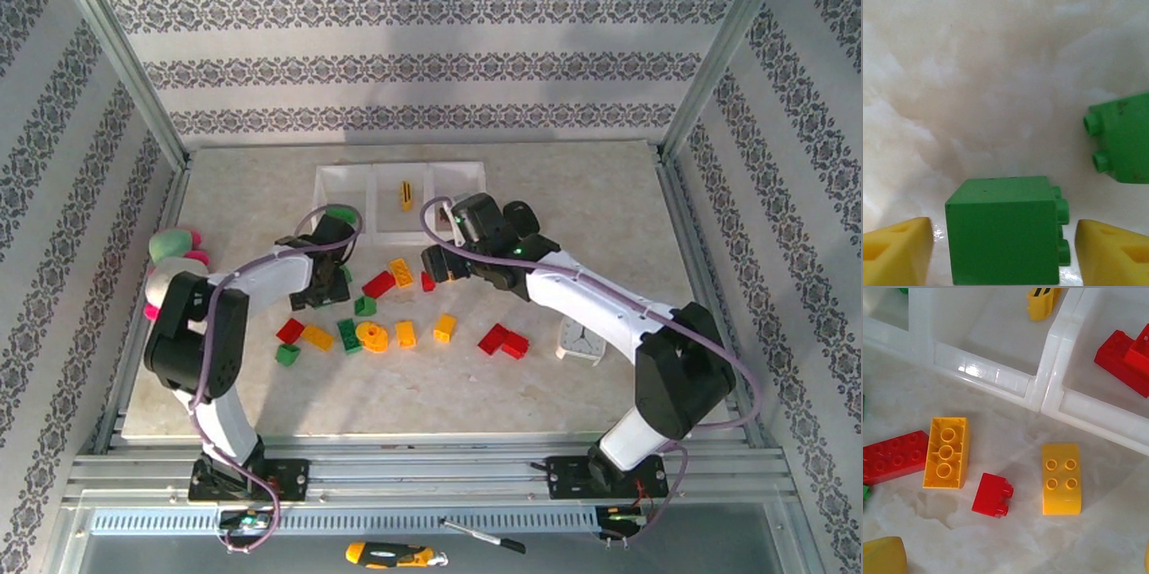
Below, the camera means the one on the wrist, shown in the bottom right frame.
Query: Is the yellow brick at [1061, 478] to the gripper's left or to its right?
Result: Right.
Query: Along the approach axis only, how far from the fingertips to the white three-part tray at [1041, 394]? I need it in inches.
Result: 6 inches.
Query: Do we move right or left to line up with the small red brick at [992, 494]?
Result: Left.
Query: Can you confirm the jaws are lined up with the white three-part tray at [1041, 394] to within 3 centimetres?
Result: Yes.
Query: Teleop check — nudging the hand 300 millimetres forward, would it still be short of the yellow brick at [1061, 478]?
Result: No.
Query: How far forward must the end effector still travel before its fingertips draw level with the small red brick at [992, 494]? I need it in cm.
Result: 11 centimetres.
